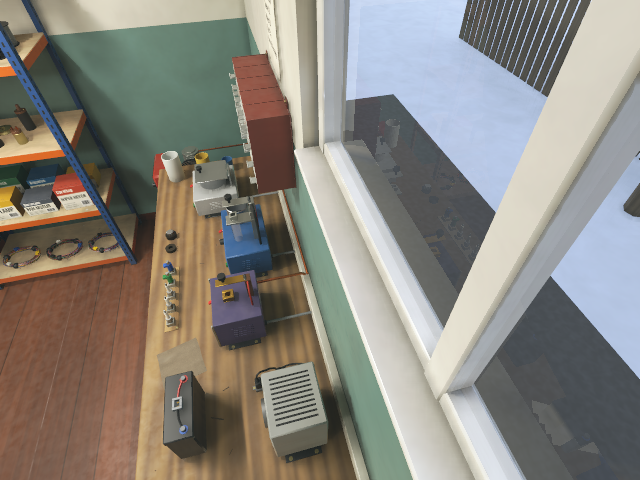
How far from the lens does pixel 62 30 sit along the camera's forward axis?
1946mm

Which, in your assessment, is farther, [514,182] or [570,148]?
[514,182]

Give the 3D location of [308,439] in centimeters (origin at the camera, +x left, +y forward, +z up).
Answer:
(3.1, 99.3, -53.7)

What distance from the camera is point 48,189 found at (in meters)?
2.218

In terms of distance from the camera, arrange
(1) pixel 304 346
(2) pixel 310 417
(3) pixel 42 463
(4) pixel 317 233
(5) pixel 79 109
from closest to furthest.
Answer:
1. (2) pixel 310 417
2. (4) pixel 317 233
3. (1) pixel 304 346
4. (3) pixel 42 463
5. (5) pixel 79 109

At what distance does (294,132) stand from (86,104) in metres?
1.788

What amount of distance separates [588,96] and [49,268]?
3.008 meters

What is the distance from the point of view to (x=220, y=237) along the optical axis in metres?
1.648

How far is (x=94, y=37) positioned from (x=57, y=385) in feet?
6.270

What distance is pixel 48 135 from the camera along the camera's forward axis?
2.024m

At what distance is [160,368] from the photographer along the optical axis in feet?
4.041

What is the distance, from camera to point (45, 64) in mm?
2033

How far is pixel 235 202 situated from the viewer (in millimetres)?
1325

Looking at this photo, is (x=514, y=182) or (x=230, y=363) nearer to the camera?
(x=514, y=182)

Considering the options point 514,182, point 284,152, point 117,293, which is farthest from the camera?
point 117,293

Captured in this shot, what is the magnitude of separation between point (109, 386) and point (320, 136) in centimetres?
188.7

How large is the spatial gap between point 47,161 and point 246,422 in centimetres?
229.0

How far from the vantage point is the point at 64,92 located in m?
2.153

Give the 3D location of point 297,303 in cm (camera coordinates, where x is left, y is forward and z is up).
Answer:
(8.6, 140.3, -24.1)

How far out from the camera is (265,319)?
1.357 m

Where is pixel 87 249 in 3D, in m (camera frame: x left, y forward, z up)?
(1.631, 2.589, -0.067)

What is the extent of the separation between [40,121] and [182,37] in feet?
3.131

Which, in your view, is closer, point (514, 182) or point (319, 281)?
point (514, 182)
